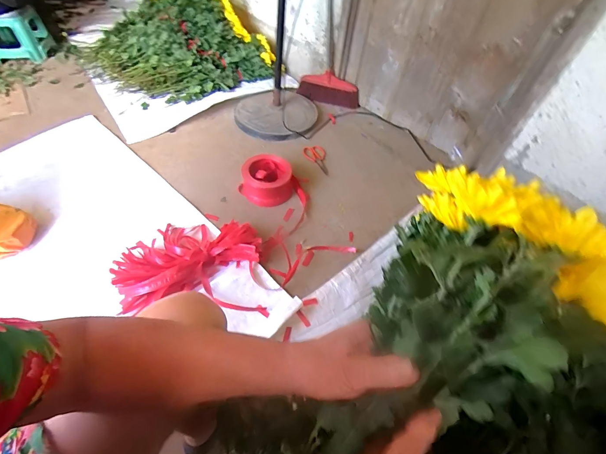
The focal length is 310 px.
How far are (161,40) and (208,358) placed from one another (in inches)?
70.96

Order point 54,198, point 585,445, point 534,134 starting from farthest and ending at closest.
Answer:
point 54,198 > point 534,134 > point 585,445

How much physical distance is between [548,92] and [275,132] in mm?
986

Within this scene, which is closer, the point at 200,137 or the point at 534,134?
the point at 534,134

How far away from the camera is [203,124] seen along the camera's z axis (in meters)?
1.44

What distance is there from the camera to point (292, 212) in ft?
3.88

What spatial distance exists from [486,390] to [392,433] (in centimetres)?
8.6

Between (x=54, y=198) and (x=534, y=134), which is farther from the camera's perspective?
(x=54, y=198)

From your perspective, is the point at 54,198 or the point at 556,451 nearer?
the point at 556,451

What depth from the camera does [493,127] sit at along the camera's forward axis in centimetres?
133.5

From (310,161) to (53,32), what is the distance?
1978 millimetres

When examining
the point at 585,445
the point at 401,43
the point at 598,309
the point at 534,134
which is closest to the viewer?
the point at 598,309

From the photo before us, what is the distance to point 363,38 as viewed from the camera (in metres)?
1.57

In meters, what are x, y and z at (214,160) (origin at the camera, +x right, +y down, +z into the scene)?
(-0.408, -0.303, 1.363)

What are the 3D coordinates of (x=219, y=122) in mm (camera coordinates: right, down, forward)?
(-416, -520, 1470)

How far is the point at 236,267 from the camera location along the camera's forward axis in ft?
3.23

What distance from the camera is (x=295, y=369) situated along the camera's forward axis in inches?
11.96

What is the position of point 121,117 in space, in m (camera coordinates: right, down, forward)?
(-0.946, -0.570, 1.507)

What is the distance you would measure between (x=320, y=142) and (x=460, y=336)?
4.187 feet

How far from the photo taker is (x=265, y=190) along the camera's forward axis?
1135mm

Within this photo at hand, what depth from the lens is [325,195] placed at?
4.114 ft

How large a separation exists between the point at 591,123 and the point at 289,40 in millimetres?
1224

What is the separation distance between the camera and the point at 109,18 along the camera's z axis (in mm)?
2012
